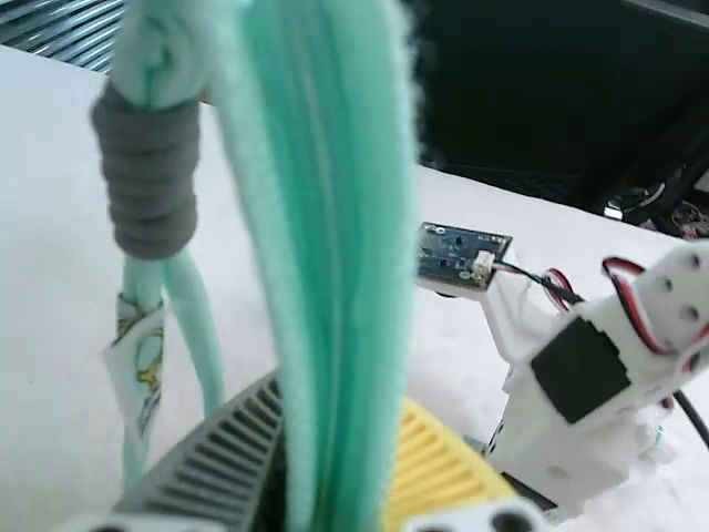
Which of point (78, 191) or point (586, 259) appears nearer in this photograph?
point (78, 191)

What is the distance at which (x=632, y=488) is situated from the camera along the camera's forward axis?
285mm

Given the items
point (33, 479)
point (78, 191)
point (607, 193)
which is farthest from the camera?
point (607, 193)

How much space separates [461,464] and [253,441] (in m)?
0.038

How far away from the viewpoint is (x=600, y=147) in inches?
24.42

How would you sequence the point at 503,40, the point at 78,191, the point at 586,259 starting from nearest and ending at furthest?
1. the point at 78,191
2. the point at 586,259
3. the point at 503,40

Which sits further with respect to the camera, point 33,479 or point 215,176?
point 215,176

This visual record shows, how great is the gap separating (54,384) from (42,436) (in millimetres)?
29

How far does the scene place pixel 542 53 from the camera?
1.766 feet

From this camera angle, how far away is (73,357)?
0.271 meters

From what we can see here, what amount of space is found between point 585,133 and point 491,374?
41.1cm

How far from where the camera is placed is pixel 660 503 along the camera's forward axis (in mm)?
281

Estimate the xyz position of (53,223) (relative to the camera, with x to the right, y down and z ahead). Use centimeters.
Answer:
(-20.4, -3.1, 34.1)

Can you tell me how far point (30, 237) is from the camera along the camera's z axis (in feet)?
1.074

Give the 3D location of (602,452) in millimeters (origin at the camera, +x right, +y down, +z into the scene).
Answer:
(93, 69, 188)

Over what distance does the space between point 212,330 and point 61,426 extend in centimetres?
8.8

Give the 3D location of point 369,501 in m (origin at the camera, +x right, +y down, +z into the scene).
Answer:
(0.002, 0.039, 0.085)

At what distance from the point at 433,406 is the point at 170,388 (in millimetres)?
149

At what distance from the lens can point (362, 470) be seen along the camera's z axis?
0.279 feet

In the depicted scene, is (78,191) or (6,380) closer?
(6,380)

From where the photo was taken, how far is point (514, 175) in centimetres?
67.9

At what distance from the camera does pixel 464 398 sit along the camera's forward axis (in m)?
0.306

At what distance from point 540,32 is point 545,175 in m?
0.200
